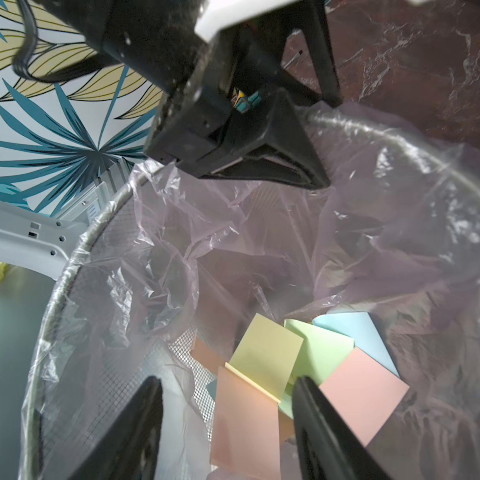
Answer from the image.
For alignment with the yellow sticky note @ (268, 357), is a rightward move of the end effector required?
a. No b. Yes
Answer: b.
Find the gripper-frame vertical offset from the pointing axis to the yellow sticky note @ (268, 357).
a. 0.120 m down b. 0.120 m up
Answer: a.
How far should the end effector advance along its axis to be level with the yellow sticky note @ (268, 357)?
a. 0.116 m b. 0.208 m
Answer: a.
